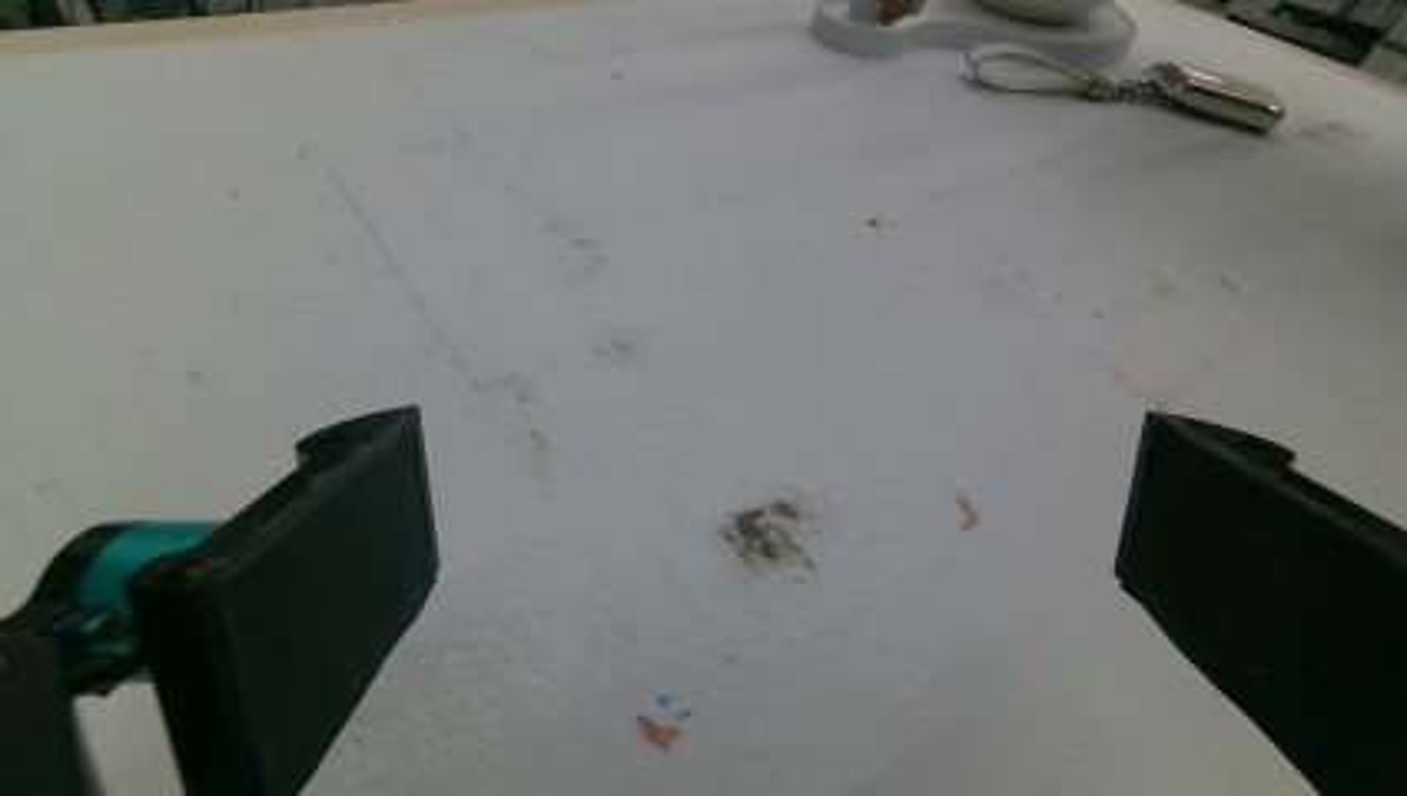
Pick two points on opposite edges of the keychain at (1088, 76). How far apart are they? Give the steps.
True size ≈ 17.7 cm
Endpoints: (969, 57), (1284, 108)
Size in pixels = √((1284 - 969)² + (108 - 57)²) = 319 px
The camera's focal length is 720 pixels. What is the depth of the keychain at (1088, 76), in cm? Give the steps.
Distance from the camera = focal length · true size / size in pixels = 720 · 17.7 / 319 = 39.9 cm
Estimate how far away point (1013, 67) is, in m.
0.434
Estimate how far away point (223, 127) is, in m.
0.274
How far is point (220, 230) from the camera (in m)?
0.230
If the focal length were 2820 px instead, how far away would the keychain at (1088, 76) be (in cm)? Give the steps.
Distance from the camera = focal length · true size / size in pixels = 2820 · 17.7 / 319 = 156.5 cm
